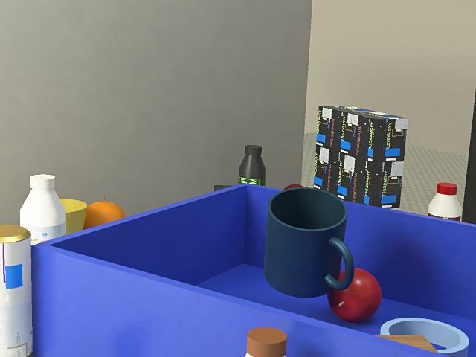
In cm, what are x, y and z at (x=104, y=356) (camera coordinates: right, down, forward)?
(-12.8, 17.1, 71.8)

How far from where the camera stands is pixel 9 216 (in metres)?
1.160

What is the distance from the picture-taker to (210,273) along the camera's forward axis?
3.350 ft

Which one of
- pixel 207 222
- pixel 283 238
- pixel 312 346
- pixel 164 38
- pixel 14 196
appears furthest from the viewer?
pixel 164 38

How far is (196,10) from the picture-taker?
1297mm

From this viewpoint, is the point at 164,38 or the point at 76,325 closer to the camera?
the point at 76,325

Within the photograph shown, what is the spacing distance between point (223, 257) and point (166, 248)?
0.136 meters

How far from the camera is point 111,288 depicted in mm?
699

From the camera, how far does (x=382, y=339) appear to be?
564mm

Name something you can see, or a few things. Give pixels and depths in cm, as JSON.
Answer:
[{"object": "mug", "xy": [306, 250], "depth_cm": 81.3}]

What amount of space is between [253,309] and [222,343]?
1.93 inches

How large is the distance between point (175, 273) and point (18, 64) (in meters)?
0.422

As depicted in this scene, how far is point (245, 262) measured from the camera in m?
1.088

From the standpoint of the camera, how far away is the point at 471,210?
8.729ft

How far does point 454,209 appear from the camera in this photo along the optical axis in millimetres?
1145

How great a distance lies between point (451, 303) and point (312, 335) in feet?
1.309

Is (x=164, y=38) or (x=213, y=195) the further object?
(x=164, y=38)

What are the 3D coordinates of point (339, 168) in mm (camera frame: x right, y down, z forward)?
(168, -17, 1235)
